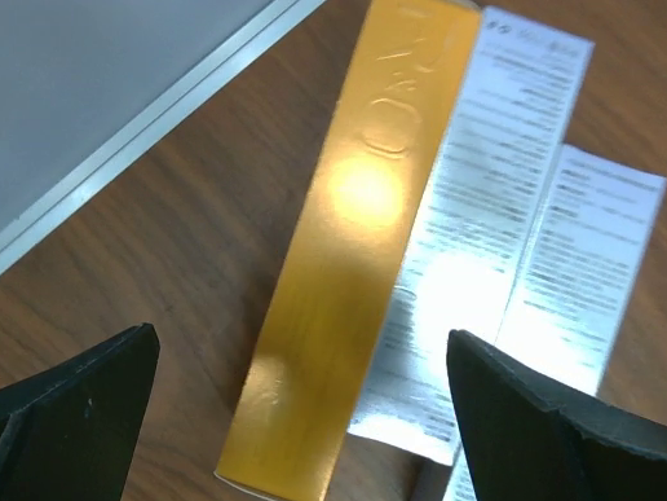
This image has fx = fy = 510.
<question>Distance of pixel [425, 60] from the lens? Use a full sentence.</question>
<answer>Pixel [425, 60] lies at roughly 7.0 inches from the camera.</answer>
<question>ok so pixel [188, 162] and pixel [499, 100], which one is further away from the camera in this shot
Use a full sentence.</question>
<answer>Of the two, pixel [188, 162] and pixel [499, 100], the farther is pixel [188, 162].</answer>
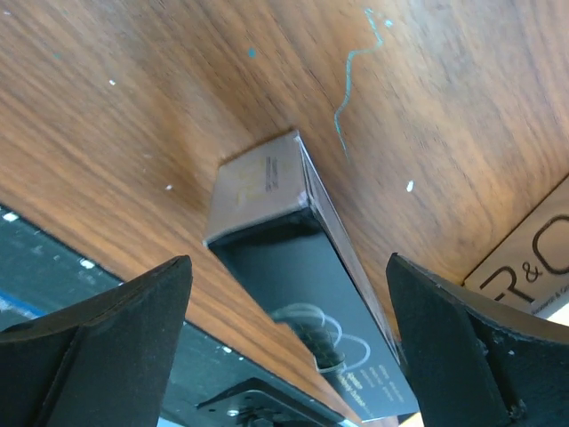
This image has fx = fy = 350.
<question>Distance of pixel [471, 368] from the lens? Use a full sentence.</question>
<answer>Pixel [471, 368] lies at roughly 3.1 inches from the camera.</answer>
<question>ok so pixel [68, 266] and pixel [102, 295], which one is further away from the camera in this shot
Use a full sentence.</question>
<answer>Of the two, pixel [68, 266] and pixel [102, 295], the farther is pixel [68, 266].</answer>
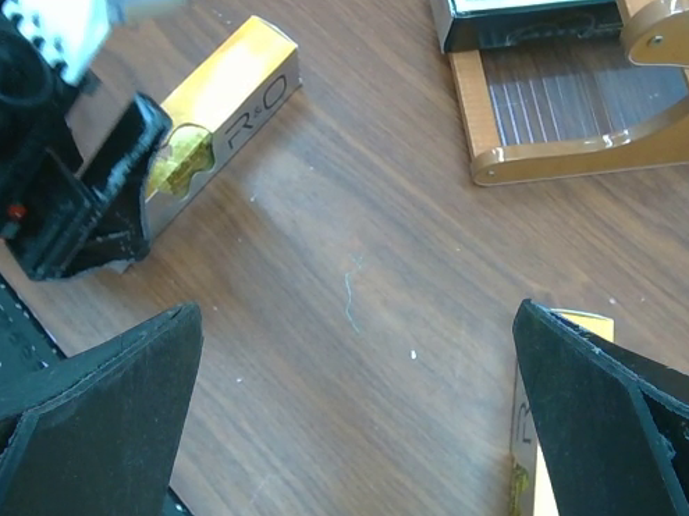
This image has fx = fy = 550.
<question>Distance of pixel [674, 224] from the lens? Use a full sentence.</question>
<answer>Pixel [674, 224] lies at roughly 14.8 inches from the camera.</answer>
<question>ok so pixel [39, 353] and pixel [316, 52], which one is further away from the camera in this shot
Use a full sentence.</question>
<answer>Of the two, pixel [39, 353] and pixel [316, 52], the farther is pixel [316, 52].</answer>
